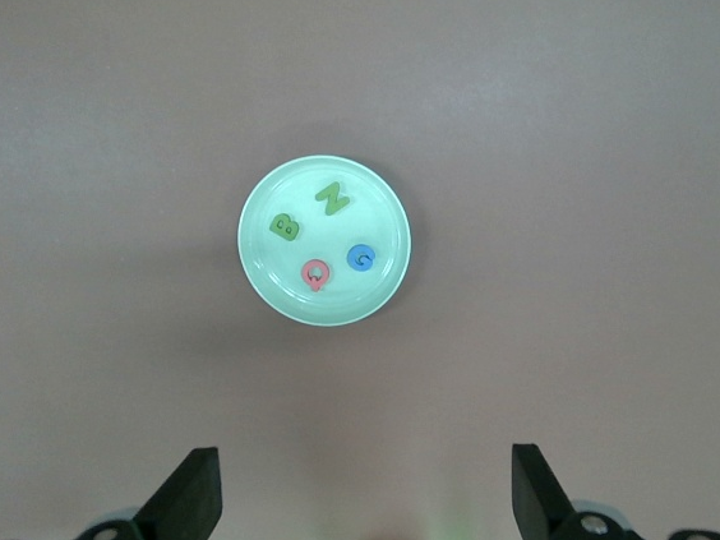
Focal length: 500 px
[request] Gripper needs to go left or right to reach the pink letter located at (315, 276)?
[reply] left
[request] Current distance from fingertips to the mint green plate located at (377, 212)?
[reply] ~434 millimetres
[request] Does the TCP fall short of the pink letter located at (315, 276) after 200 millimetres along its heading?
[reply] yes
